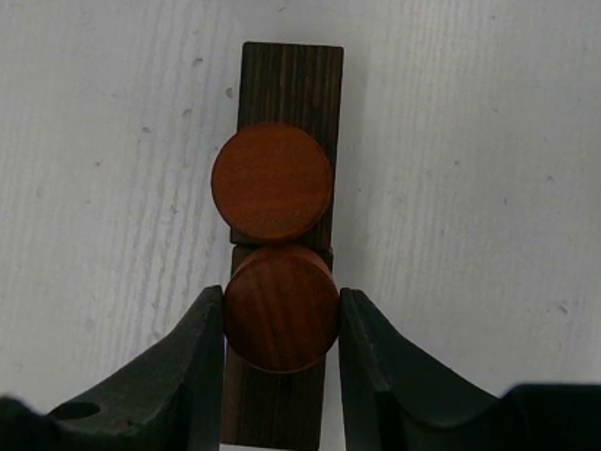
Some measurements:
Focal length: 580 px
- the point at 533,92 range from camera: 19 centimeters
- viewer distance to the point at 585,92: 18 centimeters
- nearest to cam (the point at 506,171|the point at 235,218): the point at 235,218
- more remote of the point at 400,120 and the point at 419,409: the point at 400,120
